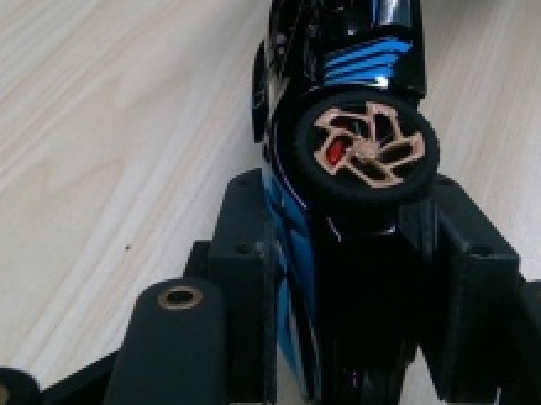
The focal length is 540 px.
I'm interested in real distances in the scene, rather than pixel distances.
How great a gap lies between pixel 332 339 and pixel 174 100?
0.397 feet

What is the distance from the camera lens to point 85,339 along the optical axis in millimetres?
136

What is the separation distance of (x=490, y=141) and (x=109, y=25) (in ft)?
0.472

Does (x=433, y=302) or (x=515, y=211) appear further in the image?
(x=515, y=211)

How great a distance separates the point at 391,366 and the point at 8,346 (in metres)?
0.101

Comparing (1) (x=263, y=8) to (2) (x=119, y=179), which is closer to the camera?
(2) (x=119, y=179)

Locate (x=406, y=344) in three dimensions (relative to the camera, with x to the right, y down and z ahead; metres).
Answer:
(0.020, 0.021, 0.078)

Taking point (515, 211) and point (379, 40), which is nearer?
point (379, 40)

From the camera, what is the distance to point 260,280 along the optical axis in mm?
73

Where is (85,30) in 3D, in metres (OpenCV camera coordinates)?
(-0.070, -0.065, 0.203)

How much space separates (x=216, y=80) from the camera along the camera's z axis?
18.2cm

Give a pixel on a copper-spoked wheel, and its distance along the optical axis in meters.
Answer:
[366,146], 0.075 meters

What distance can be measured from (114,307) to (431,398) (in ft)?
0.261

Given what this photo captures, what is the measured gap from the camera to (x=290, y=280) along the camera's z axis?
8.1 centimetres

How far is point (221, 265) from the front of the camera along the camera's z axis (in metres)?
0.072

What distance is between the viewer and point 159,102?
0.179 metres

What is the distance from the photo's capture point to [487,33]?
18.5 centimetres

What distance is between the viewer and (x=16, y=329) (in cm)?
13.9
